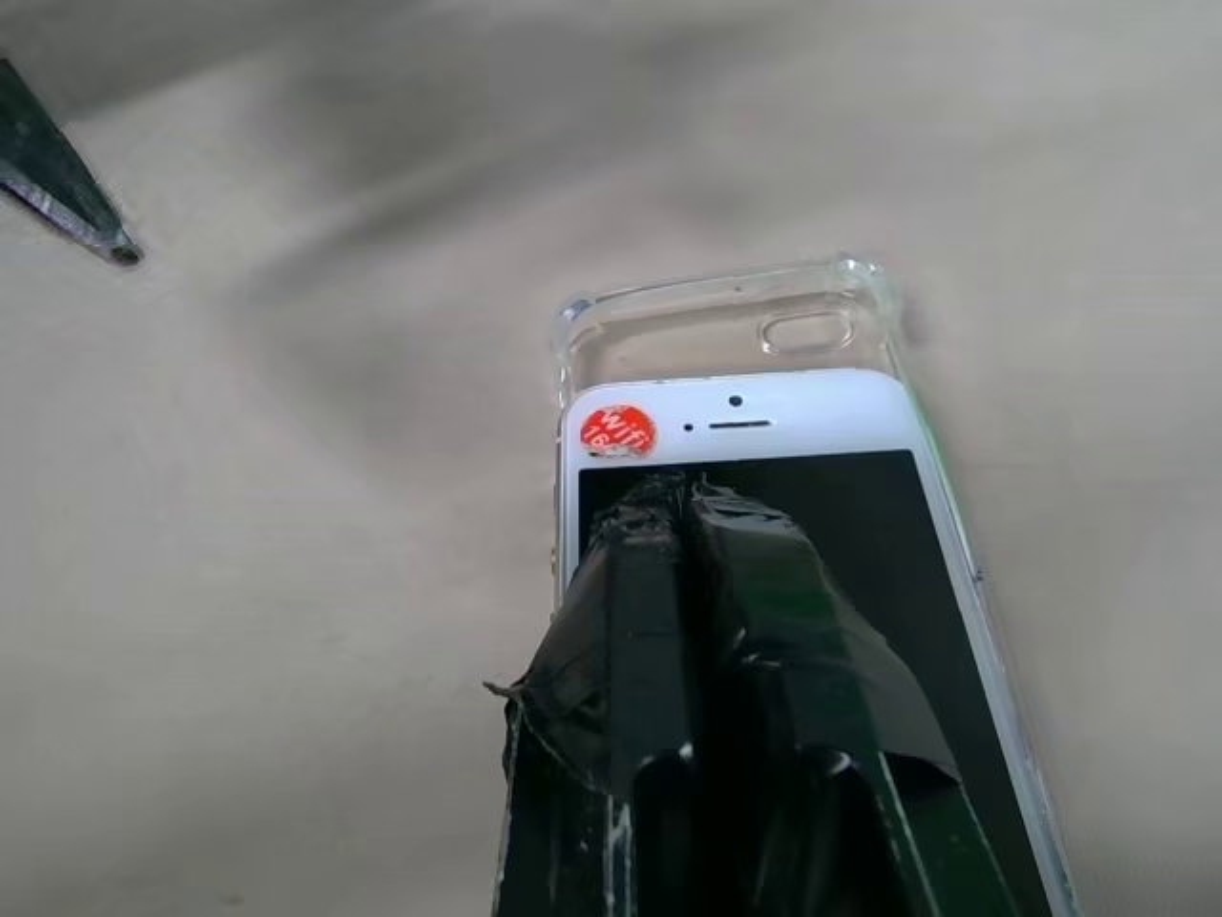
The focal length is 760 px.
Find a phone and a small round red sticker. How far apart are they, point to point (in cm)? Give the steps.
Phone: at (825, 444), depth ≈ 11.1 cm
Small round red sticker: at (613, 430), depth ≈ 11.9 cm
Difference in the image plane ≈ 3.1 cm
Depth difference = 11.9 - 11.1 = 0.8 cm
Straight-line distance = sqrt(difference in the image plane^2 + depth difference^2) = sqrt(3.1^2 + 0.8^2) = 3.2 cm
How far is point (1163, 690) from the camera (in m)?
0.095
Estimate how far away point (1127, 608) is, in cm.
10.1
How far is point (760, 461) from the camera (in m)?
0.111
